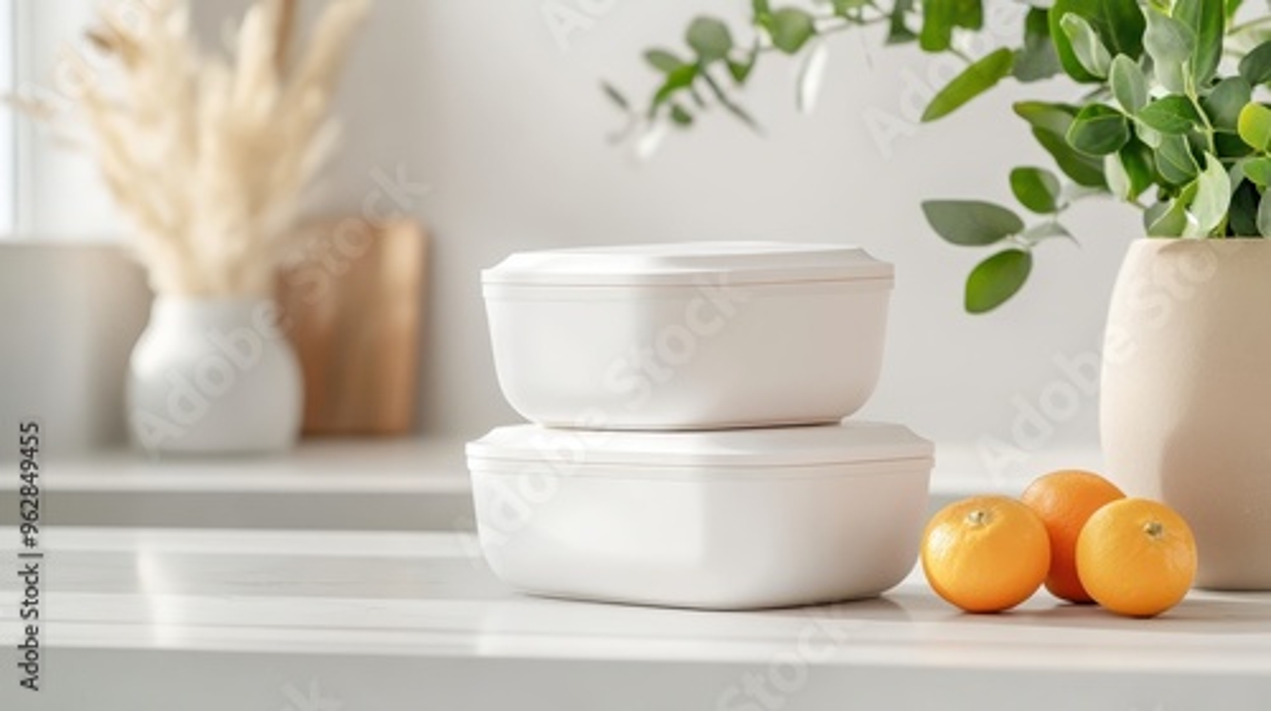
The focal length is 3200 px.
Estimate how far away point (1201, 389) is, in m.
1.518
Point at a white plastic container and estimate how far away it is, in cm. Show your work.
Location: (702, 511)
Edge pixels: (479, 511), (921, 511)
Apparent size = 921 − 479 = 442 px
True size ≈ 20.1 cm
Depth = focal length × true size ÷ apparent size = 3200 × 20.1 ÷ 442 = 145.5 cm
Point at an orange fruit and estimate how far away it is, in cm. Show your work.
Location: (1068, 521)
Edge pixels: (1061, 598), (1071, 471)
Apparent size = √((1071 − 1061)² + (598 − 471)²) = 127 px
True size ≈ 6.0 cm
Depth = focal length × true size ÷ apparent size = 3200 × 6.0 ÷ 127 = 151.2 cm
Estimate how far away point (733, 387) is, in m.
1.449
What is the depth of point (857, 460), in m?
1.451
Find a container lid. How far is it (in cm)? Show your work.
Location: (707, 448)
Edge pixels: (468, 448), (931, 448)
Apparent size = 931 − 468 = 463 px
True size ≈ 21.0 cm
Depth = focal length × true size ÷ apparent size = 3200 × 21.0 ÷ 463 = 145.1 cm
